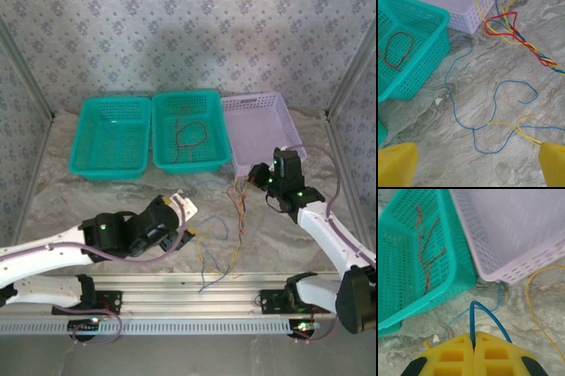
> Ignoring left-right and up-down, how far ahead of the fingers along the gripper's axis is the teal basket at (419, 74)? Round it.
29 cm
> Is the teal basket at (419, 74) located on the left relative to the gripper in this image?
yes
